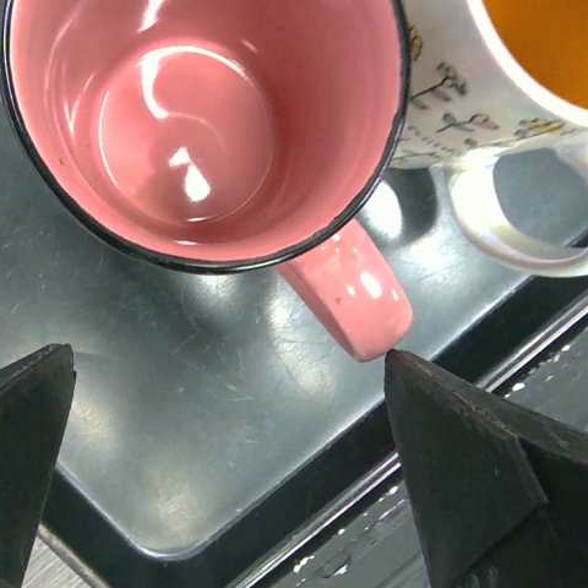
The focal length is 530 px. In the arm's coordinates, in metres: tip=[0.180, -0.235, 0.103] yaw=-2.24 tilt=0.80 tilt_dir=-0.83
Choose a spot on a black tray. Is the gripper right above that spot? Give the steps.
Black tray: at (227, 441)
Where the gripper would land: (200, 320)
Offset right in the picture ≈ 0.012 m
Offset up in the picture ≈ -0.057 m
Picture right, in the arm's axes = (cos(yaw), sin(yaw)) = (cos(-2.24), sin(-2.24)) = (-0.620, -0.784)
Picture up, in the arm's axes = (-sin(yaw), cos(yaw)) = (0.784, -0.620)
Move = offset right * picture right + offset up * picture up = 0.012 * (-0.620, -0.784) + (-0.057) * (0.784, -0.620) = (-0.052, 0.026) m
New position = tip + move = (0.180, -0.235) + (-0.052, 0.026) = (0.128, -0.209) m
Length of the move = sqrt((-0.052)^2 + 0.026^2) = 0.058 m
Lined up (within 0.02 m)? 0.058 >= 0.02, so no
